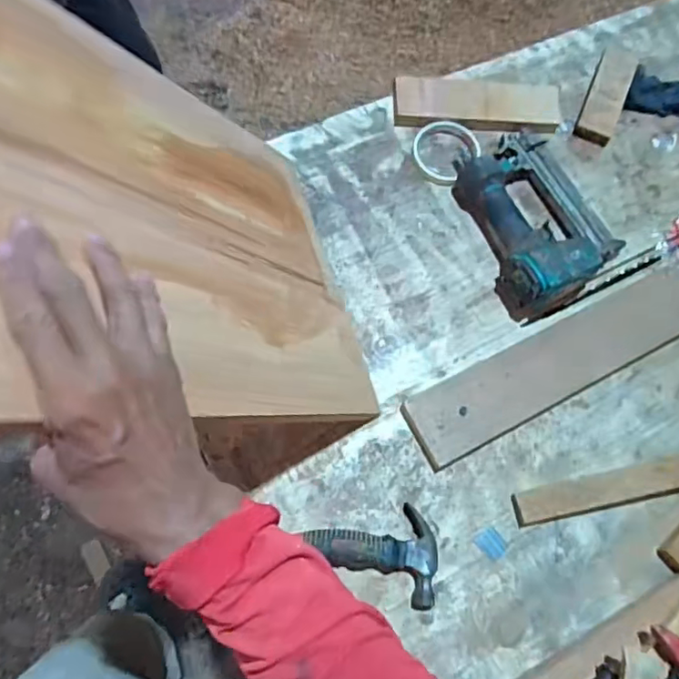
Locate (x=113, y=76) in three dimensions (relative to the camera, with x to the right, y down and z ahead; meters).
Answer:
(-0.182, -0.212, 0.456)

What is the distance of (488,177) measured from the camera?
704 mm

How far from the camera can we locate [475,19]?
1.885 metres

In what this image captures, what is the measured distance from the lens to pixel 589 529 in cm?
61.0

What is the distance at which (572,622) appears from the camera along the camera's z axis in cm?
57.7

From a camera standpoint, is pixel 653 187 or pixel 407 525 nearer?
pixel 407 525

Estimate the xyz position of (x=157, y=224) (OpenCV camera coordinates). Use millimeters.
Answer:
(-140, -89, 437)

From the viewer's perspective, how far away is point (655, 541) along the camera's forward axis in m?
0.611

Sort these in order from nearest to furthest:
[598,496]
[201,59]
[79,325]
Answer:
[79,325], [598,496], [201,59]

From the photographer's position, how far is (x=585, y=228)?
28.00 inches

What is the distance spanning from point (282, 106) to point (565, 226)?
1.331 m

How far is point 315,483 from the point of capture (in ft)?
1.999

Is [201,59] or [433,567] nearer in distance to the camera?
[433,567]

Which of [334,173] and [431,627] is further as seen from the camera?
[334,173]

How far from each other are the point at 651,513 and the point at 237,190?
56.3 centimetres

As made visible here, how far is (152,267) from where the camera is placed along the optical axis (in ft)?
1.352

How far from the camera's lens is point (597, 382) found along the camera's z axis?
66.8cm

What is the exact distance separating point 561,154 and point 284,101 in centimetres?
123.3

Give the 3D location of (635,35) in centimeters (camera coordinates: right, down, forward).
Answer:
(45.7, -46.8, 87.3)

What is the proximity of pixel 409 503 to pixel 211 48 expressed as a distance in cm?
177.9

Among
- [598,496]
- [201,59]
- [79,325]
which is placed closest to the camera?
[79,325]

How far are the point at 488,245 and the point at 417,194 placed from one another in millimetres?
114

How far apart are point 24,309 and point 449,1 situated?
2.037m
